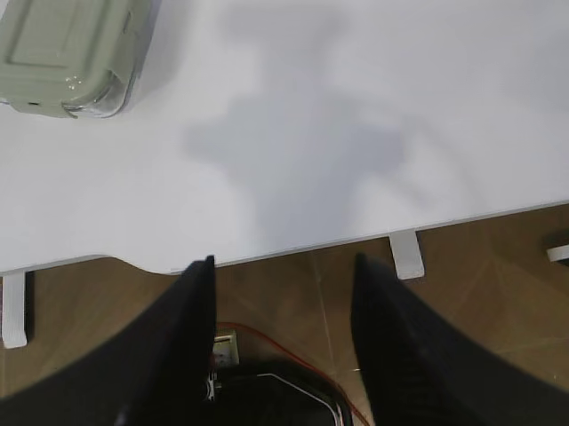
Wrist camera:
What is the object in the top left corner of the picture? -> It is a container with a pale greenish-grey lid and a clear lower part.
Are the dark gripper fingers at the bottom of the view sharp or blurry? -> Blurry and out of focus
Find the depth of the spot at pixel (339,400). Report lengths in m. -> 1.013 m, roughly.
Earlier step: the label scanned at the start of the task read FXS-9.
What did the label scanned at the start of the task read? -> FXS-9
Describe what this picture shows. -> A wrist camera looks down past two dark gripper fingers at a white tabletop with a greenish-grey lidded container on it, above a brown tiled floor.
What distance is the lunch box at (67,54) from the camera at? Report lengths in m. -> 0.311 m or so.
Which is nearer to us in this shot, the spot at pixel (472,53) or the spot at pixel (270,386)? -> It's the spot at pixel (472,53).
What distance is the spot at pixel (130,160) from the camera at? Report lengths in m. -> The spot at pixel (130,160) sits about 0.352 m away.
